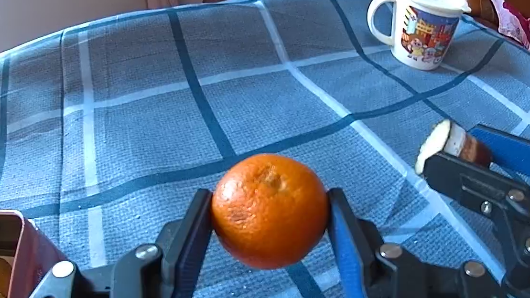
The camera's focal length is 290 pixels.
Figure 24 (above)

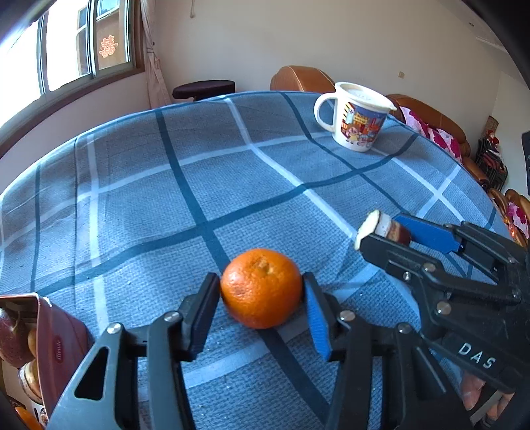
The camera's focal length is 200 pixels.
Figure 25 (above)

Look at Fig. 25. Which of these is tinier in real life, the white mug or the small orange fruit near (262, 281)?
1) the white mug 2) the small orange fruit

2

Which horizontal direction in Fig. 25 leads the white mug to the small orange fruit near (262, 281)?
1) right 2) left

2

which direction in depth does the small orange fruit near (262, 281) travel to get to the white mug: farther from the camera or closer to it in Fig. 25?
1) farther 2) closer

1

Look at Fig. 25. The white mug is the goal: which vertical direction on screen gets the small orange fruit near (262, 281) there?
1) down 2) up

2

